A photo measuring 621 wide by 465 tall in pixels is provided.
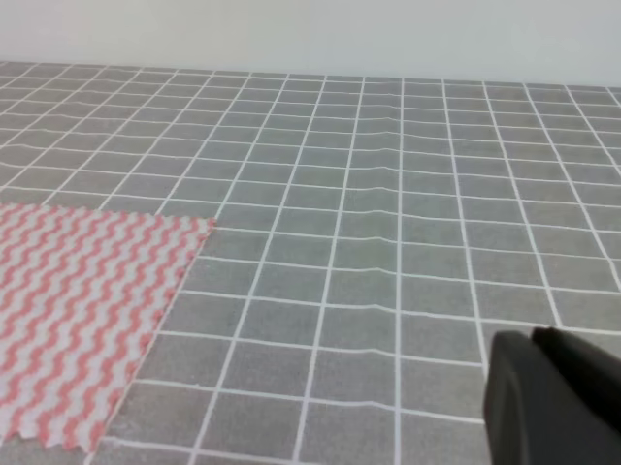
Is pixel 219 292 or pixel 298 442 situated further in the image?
pixel 219 292

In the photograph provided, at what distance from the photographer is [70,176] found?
497 millimetres

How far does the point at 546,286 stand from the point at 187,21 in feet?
1.691

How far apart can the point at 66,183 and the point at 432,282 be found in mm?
307

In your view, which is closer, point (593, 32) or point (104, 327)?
point (104, 327)

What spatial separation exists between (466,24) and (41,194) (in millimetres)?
464

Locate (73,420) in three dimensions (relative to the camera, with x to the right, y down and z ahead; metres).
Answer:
(-0.109, 0.082, 0.285)

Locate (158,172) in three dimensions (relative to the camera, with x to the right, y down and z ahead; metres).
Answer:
(-0.120, -0.065, 0.501)

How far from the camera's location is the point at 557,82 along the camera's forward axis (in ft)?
2.163

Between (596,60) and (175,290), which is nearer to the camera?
(175,290)

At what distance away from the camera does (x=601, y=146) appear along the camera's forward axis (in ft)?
1.731

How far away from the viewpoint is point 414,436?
0.908 ft

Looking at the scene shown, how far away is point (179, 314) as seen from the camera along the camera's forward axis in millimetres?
350

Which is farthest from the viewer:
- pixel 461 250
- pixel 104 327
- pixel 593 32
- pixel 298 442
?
pixel 593 32

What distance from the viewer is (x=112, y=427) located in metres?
0.283

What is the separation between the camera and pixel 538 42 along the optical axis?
63.7 cm

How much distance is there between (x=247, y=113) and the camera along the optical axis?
23.87 inches

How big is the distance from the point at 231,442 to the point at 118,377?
0.243 ft

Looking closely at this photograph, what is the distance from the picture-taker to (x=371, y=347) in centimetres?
32.5

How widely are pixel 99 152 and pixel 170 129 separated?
0.075m

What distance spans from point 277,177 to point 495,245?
184mm

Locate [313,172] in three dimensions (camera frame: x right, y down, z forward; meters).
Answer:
(0.012, -0.065, 0.497)

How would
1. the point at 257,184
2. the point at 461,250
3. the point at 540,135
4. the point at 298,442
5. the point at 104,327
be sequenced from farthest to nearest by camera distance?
the point at 540,135
the point at 257,184
the point at 461,250
the point at 104,327
the point at 298,442
